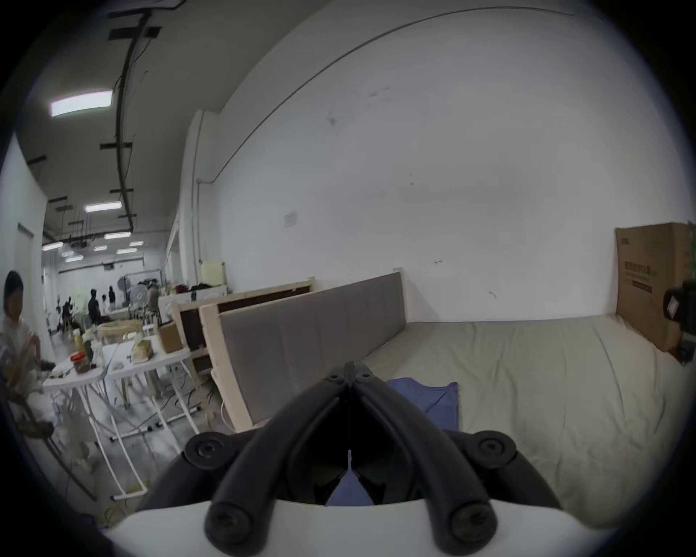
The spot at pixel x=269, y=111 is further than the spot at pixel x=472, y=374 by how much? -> 1.55 m.
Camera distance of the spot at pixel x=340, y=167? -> 1.60 m.
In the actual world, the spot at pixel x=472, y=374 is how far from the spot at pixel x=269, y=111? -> 3.50 m.
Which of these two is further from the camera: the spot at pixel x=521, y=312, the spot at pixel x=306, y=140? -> The spot at pixel x=306, y=140.
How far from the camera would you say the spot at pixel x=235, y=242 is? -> 3.02 m.
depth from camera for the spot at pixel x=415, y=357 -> 0.85 m.
